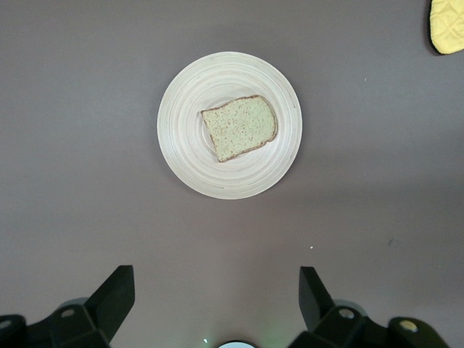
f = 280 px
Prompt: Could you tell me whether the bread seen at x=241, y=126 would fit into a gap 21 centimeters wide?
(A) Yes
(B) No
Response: A

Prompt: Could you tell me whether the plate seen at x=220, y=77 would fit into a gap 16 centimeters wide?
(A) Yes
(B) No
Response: B

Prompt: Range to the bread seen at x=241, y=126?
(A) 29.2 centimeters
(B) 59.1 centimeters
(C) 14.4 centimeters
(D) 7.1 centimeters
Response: B

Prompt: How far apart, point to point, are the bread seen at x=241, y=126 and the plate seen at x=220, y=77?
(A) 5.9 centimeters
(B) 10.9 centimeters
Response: B

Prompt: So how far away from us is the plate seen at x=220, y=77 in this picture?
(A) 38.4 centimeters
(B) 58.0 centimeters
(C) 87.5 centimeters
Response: B

